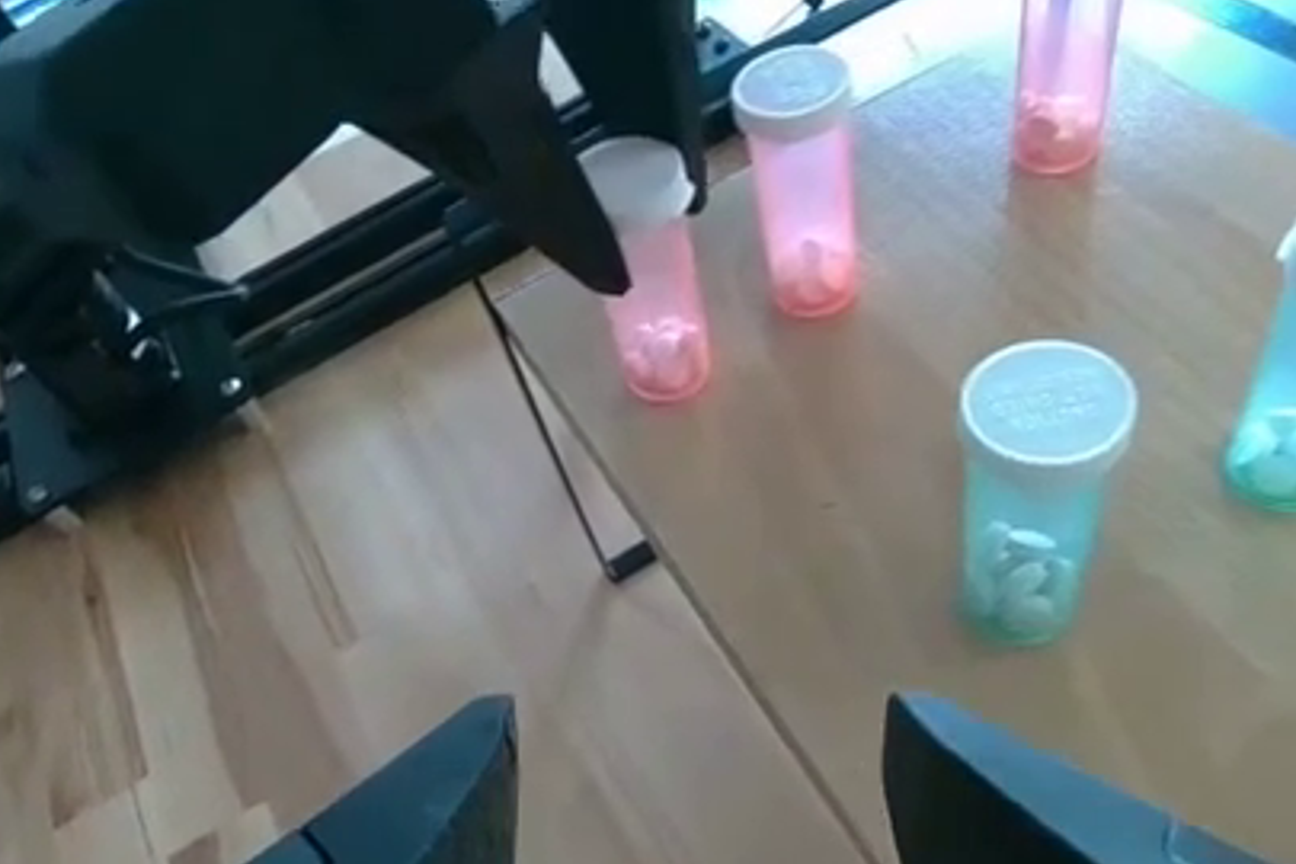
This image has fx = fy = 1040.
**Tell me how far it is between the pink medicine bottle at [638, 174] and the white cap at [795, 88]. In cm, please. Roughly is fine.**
~4 centimeters

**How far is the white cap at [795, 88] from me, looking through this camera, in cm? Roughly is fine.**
~23 centimeters

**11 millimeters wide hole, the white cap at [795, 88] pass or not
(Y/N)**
N

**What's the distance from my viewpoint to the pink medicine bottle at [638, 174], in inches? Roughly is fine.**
~9 inches

